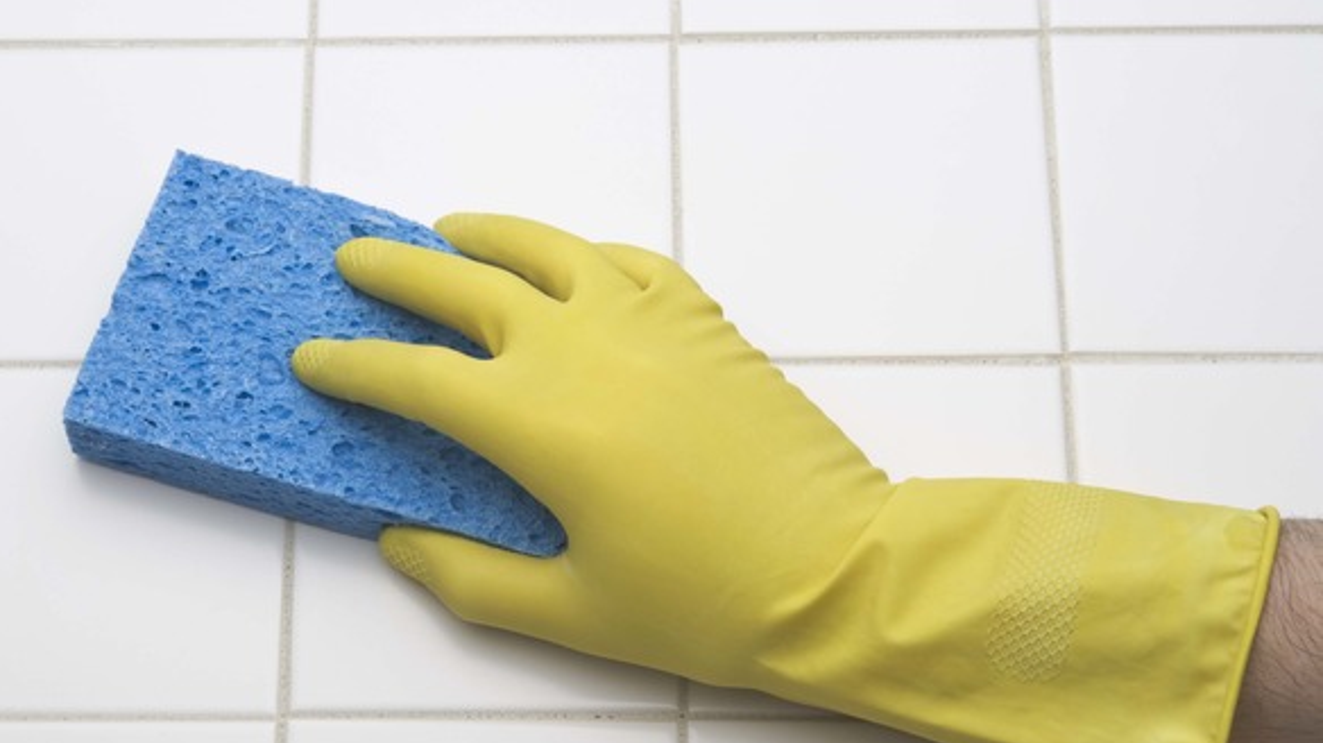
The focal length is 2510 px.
The yellow rubber glove appears at a camera distance of 66.0 centimeters.
Straight-line distance, the glove cuff @ <1043, 626> to the yellow rubber glove @ <796, 522>: 6.9 centimeters.
The scene depth at the cleaning sponge held in hand @ <243, 386> is 69.8 centimeters.
The glove cuff appears at a camera distance of 64.4 centimeters.
A string stretched from the cleaning sponge held in hand @ <243, 386> to pixel <202, 46> would measure 11.9 centimeters.
